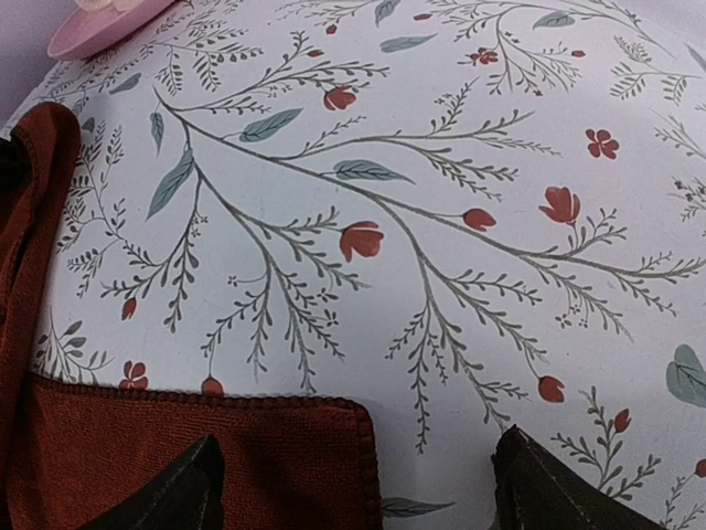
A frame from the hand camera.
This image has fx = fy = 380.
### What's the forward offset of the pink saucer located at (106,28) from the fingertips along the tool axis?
8.6 inches forward.

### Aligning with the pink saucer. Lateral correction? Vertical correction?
Move the gripper 8.0 inches to the left and 6.6 inches up.

